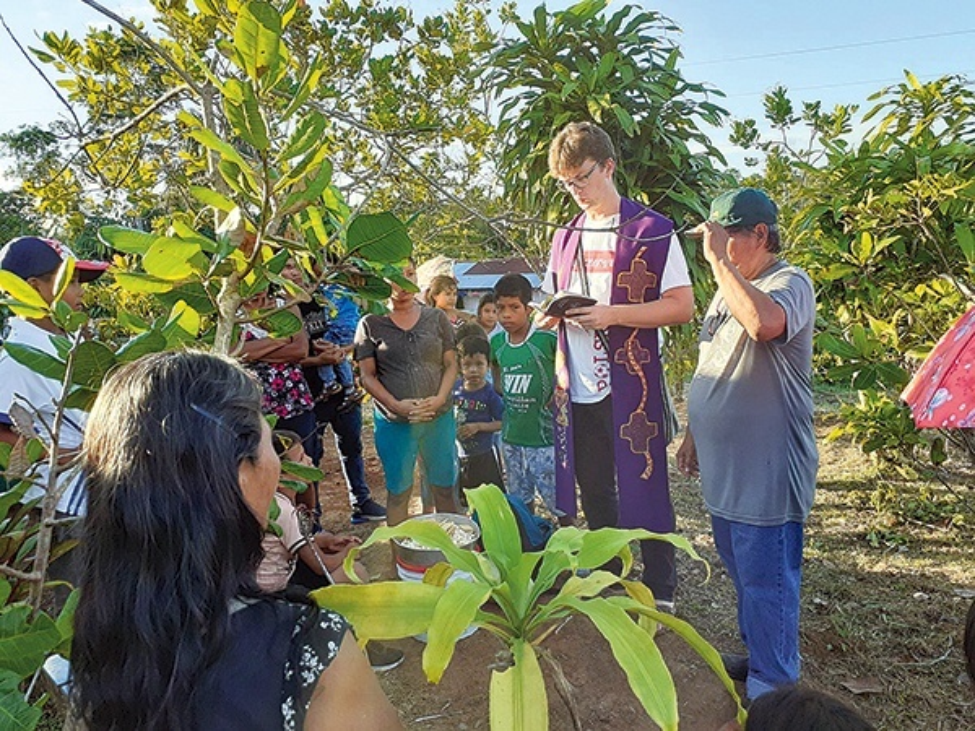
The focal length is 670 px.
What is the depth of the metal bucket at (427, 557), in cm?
258.8
